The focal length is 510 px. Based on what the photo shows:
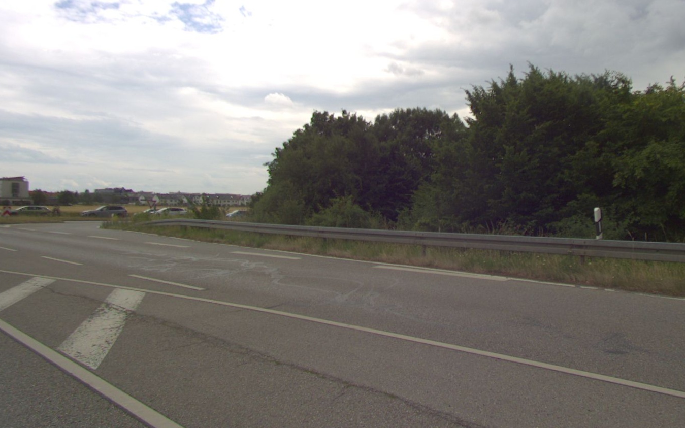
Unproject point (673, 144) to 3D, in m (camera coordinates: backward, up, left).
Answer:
(-14.56, 2.04, -10.11)

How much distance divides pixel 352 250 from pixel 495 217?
6.31 metres

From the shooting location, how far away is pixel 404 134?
1434 inches

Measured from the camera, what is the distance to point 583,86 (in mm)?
19123

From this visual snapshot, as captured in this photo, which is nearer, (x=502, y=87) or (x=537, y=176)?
(x=537, y=176)

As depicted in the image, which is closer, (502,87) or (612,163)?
(612,163)

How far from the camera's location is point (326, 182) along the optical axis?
2548cm

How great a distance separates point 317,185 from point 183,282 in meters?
16.8

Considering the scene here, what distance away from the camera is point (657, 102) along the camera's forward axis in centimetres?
1500

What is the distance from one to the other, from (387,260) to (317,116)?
105ft

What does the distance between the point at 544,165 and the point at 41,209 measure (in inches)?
2249

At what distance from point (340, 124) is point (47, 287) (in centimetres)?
3331

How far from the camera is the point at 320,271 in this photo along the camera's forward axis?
35.2ft

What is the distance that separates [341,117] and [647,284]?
36749 millimetres

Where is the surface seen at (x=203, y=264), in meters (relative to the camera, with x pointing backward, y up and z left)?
(-12.80, -1.19, 3.35)

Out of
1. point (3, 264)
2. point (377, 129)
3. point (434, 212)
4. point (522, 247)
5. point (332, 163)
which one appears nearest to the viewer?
point (522, 247)

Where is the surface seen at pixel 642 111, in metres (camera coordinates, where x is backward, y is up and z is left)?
(-15.27, 3.18, -9.56)

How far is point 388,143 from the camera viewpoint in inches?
1278

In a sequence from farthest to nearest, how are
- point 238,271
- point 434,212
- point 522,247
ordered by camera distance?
point 434,212 > point 238,271 > point 522,247

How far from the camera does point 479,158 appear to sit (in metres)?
17.1

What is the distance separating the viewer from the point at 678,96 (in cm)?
1654

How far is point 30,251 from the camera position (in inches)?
701

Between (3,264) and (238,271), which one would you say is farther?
(3,264)
